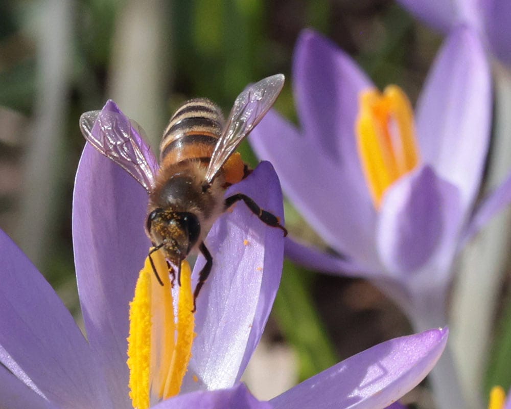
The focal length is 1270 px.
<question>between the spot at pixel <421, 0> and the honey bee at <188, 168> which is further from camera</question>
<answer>spot at pixel <421, 0></answer>
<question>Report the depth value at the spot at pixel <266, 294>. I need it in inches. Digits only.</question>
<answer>3.2</answer>
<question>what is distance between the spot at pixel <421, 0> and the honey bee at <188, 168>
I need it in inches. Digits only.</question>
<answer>1.3</answer>
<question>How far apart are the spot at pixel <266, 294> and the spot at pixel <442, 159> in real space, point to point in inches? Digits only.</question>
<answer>1.5</answer>
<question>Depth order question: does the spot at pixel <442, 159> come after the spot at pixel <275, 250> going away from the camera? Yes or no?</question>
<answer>Yes.</answer>
